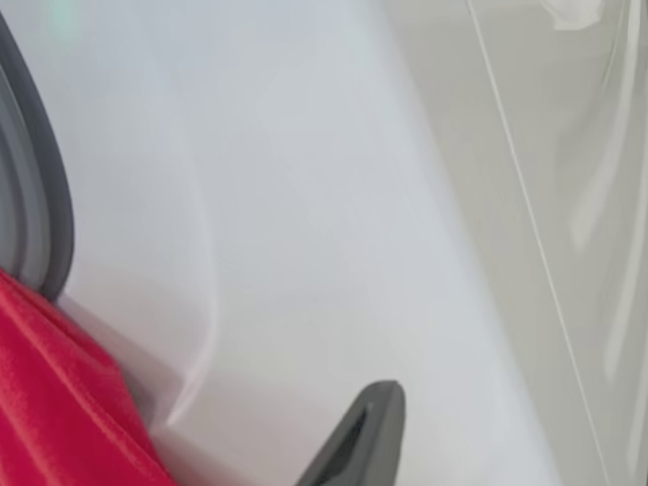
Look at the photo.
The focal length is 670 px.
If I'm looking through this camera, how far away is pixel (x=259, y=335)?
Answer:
The camera is 264 mm from pixel (x=259, y=335).
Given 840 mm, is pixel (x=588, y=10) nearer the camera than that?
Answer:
Yes
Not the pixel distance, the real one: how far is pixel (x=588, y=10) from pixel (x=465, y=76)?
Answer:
192 mm
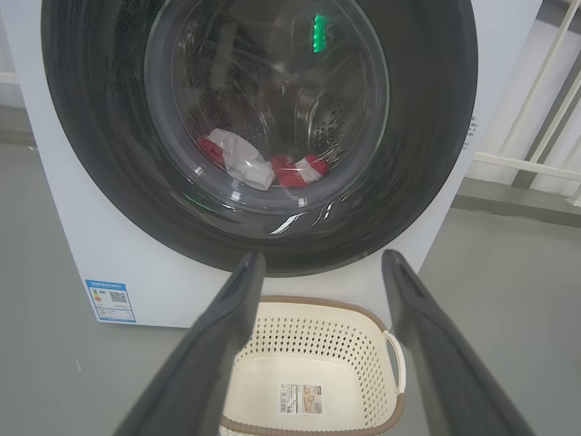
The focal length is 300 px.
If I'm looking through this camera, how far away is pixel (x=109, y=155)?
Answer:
The camera is 399 mm from pixel (x=109, y=155).
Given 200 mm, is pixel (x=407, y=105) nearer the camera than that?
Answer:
No
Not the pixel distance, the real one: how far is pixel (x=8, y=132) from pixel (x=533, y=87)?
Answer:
2171 mm
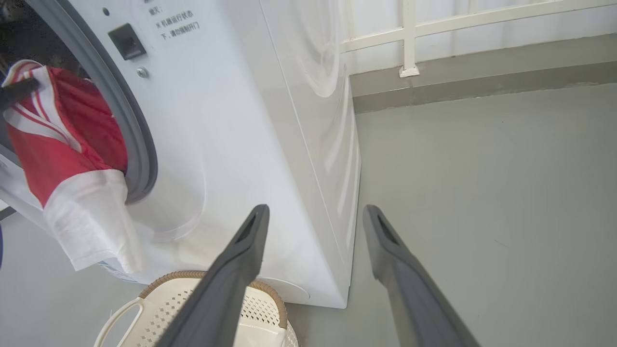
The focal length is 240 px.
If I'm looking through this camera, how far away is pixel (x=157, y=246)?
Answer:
The camera is 388 mm from pixel (x=157, y=246).
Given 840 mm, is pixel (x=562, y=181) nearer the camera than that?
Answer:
Yes
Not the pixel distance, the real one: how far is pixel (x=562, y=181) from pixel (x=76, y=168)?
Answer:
902 mm
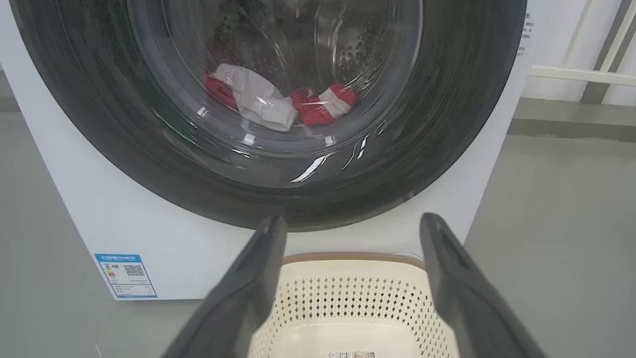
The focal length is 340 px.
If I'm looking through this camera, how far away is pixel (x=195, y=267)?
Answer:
The camera is 576 mm from pixel (x=195, y=267).
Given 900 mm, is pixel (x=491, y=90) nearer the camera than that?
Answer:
Yes
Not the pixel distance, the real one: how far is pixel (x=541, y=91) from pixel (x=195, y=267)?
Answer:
1716 mm
